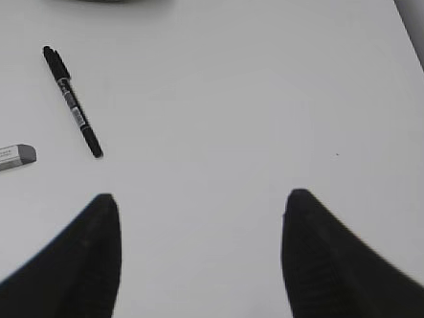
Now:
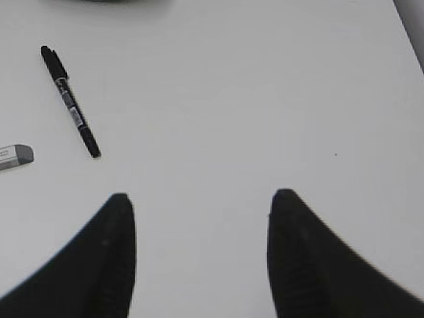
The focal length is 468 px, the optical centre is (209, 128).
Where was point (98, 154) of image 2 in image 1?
[100, 154]
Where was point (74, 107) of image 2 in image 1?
[76, 107]
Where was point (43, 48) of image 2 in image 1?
[45, 48]
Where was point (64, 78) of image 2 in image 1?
[66, 78]
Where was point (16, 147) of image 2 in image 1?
[19, 146]
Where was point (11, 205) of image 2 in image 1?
[14, 205]
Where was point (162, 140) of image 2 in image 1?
[164, 140]
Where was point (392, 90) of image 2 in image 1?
[393, 90]
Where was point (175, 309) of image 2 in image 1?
[177, 308]
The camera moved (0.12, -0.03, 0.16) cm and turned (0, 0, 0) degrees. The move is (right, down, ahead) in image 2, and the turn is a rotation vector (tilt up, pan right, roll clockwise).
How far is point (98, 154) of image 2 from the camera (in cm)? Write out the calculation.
Same point in image 1: (100, 154)
Lens distortion: small
Corrected for the turn = (100, 154) rotated by (0, 0, 0) degrees = (100, 154)
Disparity in x = 100 - 98 = 2 px, too small to triangulate
Depth: about 39.6 cm
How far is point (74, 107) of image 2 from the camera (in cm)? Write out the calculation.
Same point in image 1: (76, 107)
Lens distortion: small
Corrected for the turn = (76, 107) rotated by (0, 0, 0) degrees = (76, 107)
Disparity in x = 76 - 74 = 2 px, too small to triangulate
Depth: about 41.4 cm
